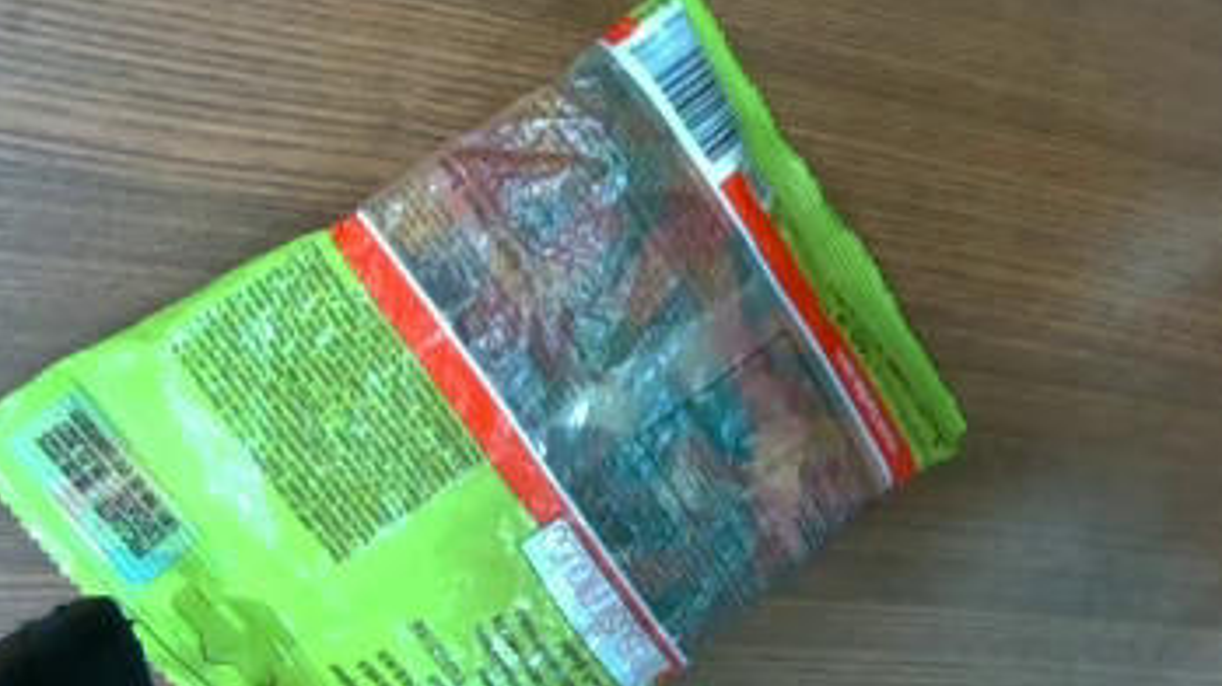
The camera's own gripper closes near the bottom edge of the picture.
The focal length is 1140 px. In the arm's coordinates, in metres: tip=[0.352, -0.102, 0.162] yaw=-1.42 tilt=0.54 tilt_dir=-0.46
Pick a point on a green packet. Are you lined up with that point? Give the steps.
Green packet: at (477, 446)
Spot straight below the gripper: (471, 399)
Gap right in the picture: about 0.001 m
Gap up in the picture: about -0.010 m
Picture right, in the arm's axes = (cos(yaw), sin(yaw)) = (cos(-1.42), sin(-1.42)) = (0.150, -0.989)
Picture up, in the arm's axes = (-sin(yaw), cos(yaw)) = (0.989, 0.150)
Move = gap right * picture right + gap up * picture up = 0.001 * (0.150, -0.989) + (-0.010) * (0.989, 0.150) = (-0.010, -0.002) m
Goal = tip + move = (0.352, -0.102) + (-0.010, -0.002) = (0.342, -0.104) m
Length of the move = sqrt((-0.010)^2 + (-0.002)^2) = 0.010 m
Lined up (within 0.02 m)? 0.010 < 0.02, so yes
